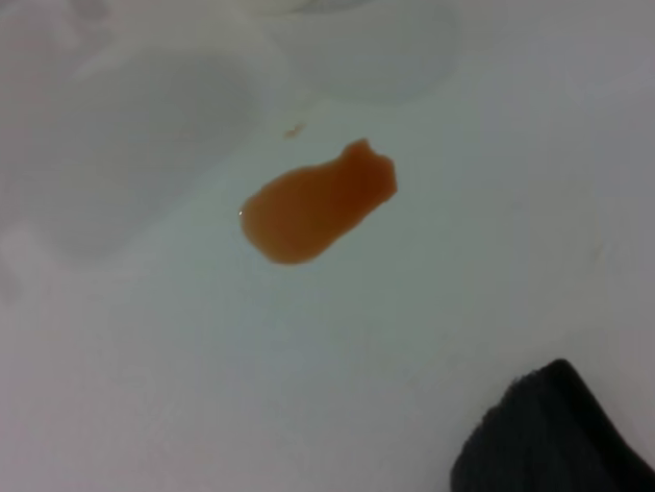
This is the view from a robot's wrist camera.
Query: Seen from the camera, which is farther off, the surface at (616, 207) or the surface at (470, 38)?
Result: The surface at (470, 38)
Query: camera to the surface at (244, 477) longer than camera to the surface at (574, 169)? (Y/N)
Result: N
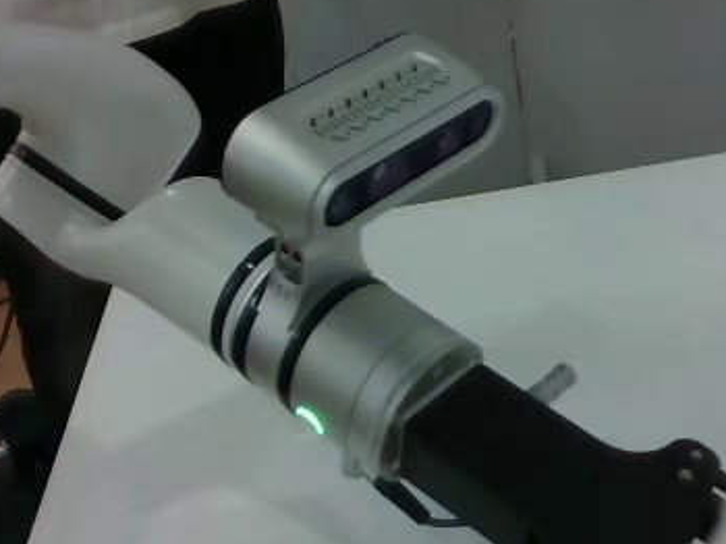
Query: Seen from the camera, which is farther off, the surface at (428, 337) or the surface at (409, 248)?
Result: The surface at (409, 248)
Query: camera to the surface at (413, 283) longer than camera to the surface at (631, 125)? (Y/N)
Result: N
